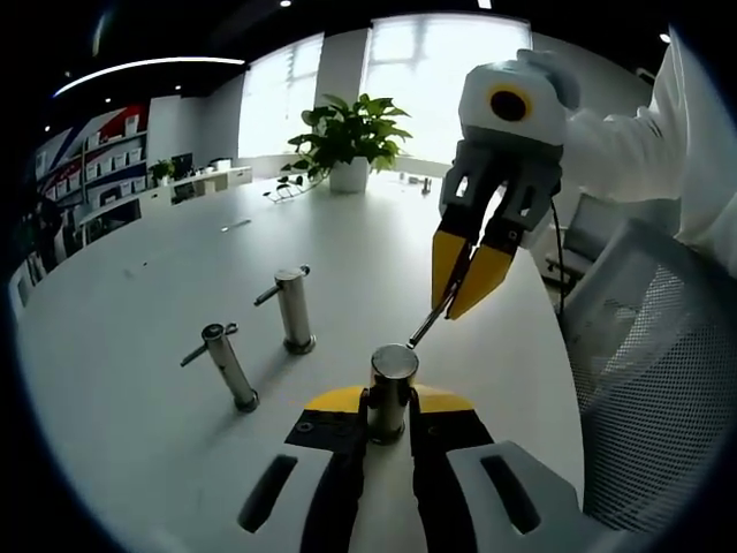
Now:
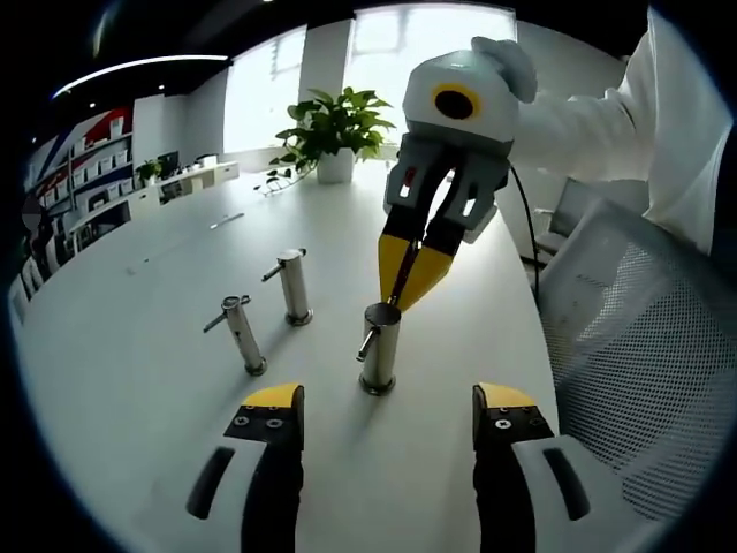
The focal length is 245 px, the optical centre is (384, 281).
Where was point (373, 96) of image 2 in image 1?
[390, 104]
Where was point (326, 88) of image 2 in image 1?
[341, 94]
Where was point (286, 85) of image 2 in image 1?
[302, 93]
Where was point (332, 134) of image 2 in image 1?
[346, 142]
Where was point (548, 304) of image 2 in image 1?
[573, 332]
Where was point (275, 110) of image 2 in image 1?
[291, 117]
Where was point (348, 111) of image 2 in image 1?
[364, 118]
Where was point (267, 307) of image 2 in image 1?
[264, 329]
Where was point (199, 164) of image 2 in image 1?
[213, 167]
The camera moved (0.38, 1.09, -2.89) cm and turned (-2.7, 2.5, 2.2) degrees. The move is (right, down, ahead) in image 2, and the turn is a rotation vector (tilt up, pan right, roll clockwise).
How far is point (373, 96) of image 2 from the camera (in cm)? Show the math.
Same point in image 1: (390, 104)
Lens distortion: too large to triangulate
Depth ≈ 63.1 cm
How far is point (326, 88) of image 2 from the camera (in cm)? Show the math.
Same point in image 1: (341, 94)
Lens distortion: too large to triangulate
Depth ≈ 205.6 cm
